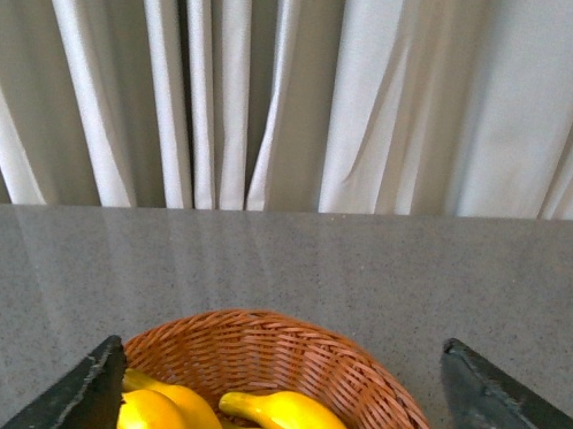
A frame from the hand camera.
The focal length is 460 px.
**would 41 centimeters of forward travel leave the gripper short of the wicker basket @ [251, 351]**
No

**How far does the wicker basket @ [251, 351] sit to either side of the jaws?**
0.4 centimeters to the left

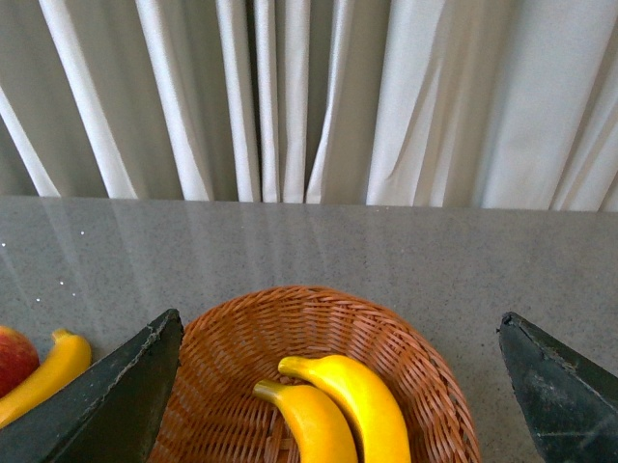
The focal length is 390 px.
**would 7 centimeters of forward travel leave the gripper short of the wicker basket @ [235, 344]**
Yes

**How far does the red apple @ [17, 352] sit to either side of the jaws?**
25.6 centimeters to the left

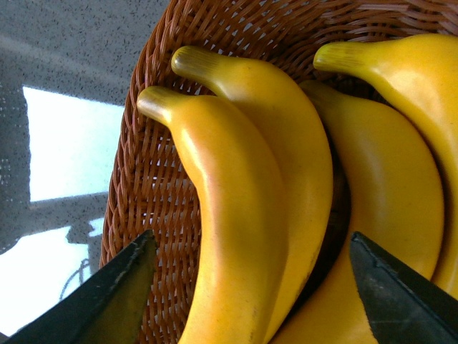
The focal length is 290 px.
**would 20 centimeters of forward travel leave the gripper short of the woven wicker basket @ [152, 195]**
No

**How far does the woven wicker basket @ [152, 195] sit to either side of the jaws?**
5.7 centimeters to the left

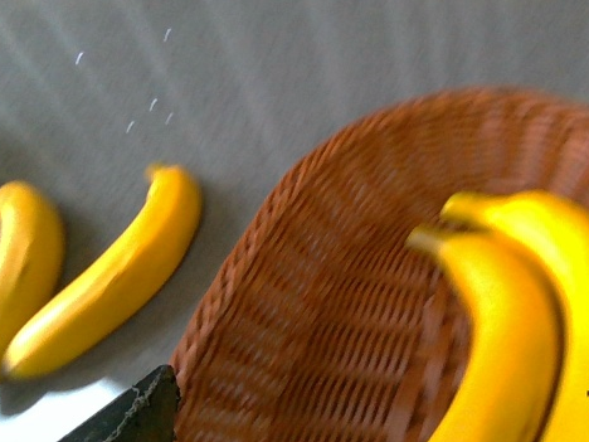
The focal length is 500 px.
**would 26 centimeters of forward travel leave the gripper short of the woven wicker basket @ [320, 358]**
No

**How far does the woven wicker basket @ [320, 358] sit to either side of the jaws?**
2.2 centimeters to the left

